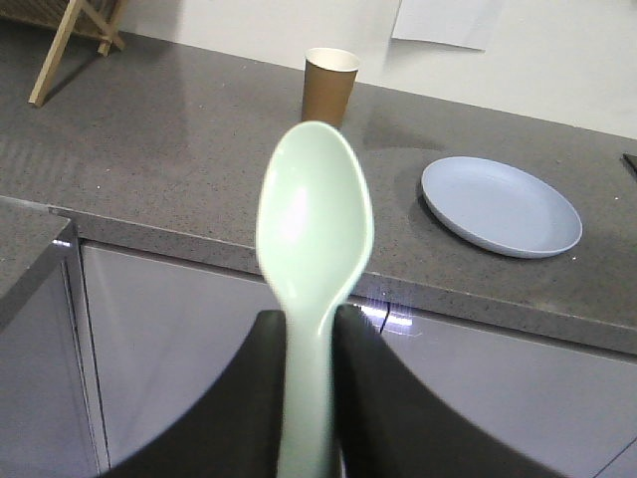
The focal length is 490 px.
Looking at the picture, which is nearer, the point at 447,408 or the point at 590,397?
the point at 447,408

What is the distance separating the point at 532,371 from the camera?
0.642m

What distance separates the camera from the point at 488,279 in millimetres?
599

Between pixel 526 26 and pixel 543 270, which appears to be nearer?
pixel 543 270

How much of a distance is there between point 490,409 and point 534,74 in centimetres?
66.8

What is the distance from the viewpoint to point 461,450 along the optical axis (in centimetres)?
6.5

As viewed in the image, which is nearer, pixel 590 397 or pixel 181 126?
pixel 590 397

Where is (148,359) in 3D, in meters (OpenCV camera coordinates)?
(-0.234, 0.209, 0.731)

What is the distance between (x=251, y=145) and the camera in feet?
2.481

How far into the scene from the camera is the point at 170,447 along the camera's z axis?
65 millimetres

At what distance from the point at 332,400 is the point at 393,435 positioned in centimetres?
4.9

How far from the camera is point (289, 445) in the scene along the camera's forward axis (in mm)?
110

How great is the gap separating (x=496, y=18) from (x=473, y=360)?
651mm

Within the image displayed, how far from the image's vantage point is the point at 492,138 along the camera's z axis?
3.038ft

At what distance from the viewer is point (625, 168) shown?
36.11 inches

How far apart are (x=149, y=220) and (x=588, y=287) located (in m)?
0.545

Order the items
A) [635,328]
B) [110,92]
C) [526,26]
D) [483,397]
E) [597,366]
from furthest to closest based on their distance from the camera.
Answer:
[526,26]
[110,92]
[483,397]
[597,366]
[635,328]

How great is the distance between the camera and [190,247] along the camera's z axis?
1.915 feet

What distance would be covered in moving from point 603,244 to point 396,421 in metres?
0.750

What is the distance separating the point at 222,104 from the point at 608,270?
0.640 meters

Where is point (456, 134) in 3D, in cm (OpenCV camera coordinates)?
(27.6, -15.5, 91.2)

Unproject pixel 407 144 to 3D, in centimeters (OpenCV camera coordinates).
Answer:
(17.4, -12.8, 84.9)

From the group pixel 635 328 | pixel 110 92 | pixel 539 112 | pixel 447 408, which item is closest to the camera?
pixel 447 408
